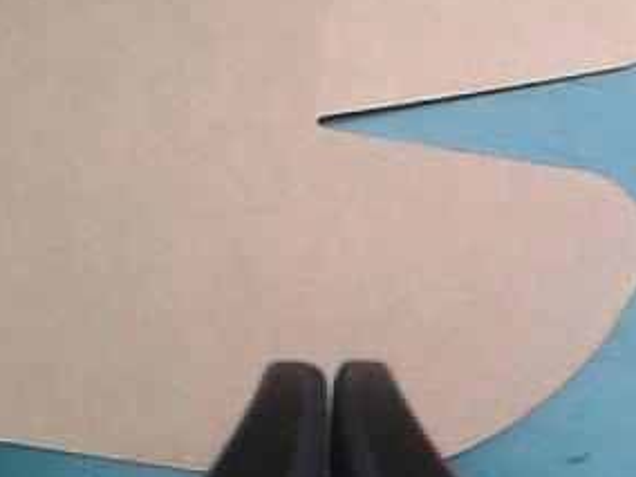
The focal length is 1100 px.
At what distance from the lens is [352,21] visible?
319 mm

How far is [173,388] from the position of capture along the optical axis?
0.306m

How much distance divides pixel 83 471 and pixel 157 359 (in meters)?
0.035

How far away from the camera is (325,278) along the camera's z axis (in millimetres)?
309

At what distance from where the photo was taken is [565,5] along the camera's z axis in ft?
1.043

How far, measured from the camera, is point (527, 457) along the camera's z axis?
0.305 m

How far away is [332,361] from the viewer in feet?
1.006

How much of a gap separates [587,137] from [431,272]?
59 mm

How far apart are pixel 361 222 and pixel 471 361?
0.048 metres

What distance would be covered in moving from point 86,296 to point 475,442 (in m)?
0.114

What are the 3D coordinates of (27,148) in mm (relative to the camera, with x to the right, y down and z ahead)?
(-83, -26, 315)

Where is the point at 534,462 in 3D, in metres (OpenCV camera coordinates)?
(0.058, 0.060, 0.305)

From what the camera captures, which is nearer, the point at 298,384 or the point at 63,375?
the point at 298,384

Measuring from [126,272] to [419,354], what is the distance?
84 millimetres

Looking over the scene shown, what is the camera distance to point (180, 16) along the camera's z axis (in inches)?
12.60

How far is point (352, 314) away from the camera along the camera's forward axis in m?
0.308

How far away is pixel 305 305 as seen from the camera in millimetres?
309

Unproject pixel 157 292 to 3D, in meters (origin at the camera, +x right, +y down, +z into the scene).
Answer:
(-0.045, 0.015, 0.310)

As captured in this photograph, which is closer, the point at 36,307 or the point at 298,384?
the point at 298,384

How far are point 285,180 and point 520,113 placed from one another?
0.230ft
